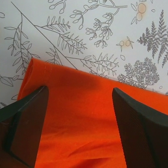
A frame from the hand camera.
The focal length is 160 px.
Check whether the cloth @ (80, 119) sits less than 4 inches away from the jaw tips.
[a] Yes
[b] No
[a]
